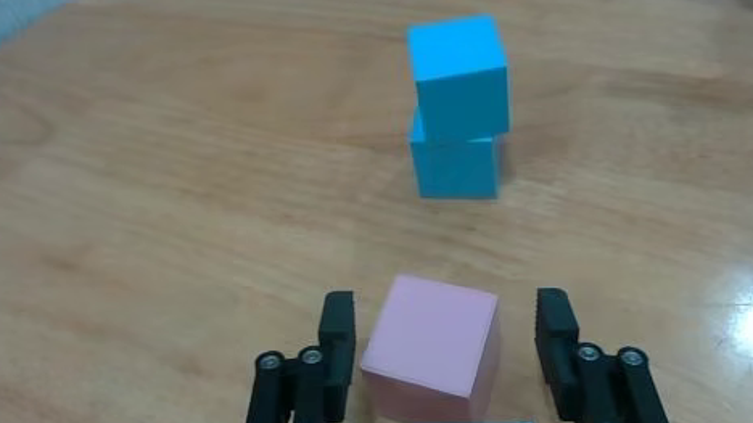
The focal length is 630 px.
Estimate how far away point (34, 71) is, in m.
0.356
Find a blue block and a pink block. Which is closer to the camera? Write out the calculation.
Blue block: pixel (457, 60), depth ≈ 20.2 cm
Pink block: pixel (430, 364), depth ≈ 15.9 cm
Depths: 15.9 < 20.2
Closer: pink block
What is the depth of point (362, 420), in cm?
18.3
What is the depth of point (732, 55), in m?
0.274
